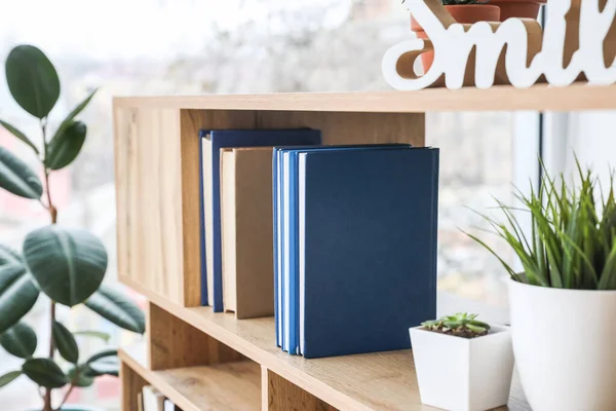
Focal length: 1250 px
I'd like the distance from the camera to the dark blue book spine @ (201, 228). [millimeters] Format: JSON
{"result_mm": 1581}
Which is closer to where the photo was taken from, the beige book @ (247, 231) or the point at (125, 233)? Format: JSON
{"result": "beige book @ (247, 231)"}
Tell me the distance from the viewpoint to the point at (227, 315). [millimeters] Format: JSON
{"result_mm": 1535}
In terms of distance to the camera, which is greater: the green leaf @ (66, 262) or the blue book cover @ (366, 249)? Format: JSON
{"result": "green leaf"}
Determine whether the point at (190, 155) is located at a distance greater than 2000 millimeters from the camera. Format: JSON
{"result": false}
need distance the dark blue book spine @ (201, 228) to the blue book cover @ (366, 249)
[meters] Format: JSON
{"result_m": 0.311}
